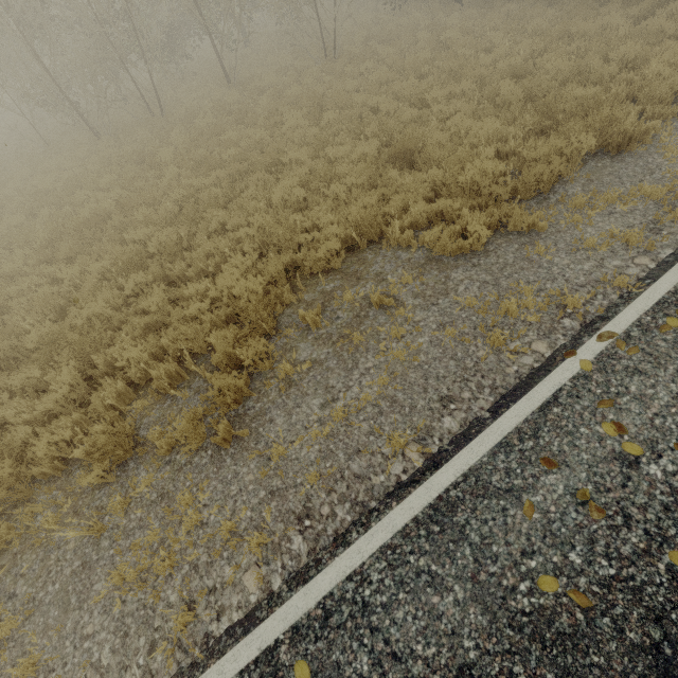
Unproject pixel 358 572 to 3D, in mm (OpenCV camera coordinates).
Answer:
(171, 2042, 2963)

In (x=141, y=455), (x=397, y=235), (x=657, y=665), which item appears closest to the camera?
(x=657, y=665)

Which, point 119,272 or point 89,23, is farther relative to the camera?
point 89,23

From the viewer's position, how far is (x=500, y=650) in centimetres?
242

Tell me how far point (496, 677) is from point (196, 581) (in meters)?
2.72

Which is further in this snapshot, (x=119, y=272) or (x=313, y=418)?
(x=119, y=272)

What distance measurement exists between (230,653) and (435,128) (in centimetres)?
1015

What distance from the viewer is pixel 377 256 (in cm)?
595

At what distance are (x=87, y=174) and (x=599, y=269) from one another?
1646cm

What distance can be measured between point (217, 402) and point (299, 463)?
1.36m

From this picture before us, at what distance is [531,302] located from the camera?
4418 millimetres

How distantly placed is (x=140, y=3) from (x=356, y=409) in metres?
26.3

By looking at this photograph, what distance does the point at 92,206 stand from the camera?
411 inches

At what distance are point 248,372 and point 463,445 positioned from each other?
3059 mm

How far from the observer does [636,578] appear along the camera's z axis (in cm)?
247

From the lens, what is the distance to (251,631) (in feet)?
9.53

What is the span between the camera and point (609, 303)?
13.6 feet

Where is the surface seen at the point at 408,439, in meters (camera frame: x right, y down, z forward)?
(0.77, 1.11, 3.74)

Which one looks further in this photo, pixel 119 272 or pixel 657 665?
pixel 119 272

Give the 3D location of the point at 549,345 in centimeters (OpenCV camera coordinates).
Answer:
(250, 8, 402)

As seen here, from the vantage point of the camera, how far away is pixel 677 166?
5469mm

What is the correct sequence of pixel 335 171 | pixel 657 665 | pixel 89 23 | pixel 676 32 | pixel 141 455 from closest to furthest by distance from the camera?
pixel 657 665, pixel 141 455, pixel 335 171, pixel 676 32, pixel 89 23

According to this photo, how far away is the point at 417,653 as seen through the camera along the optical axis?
2523mm
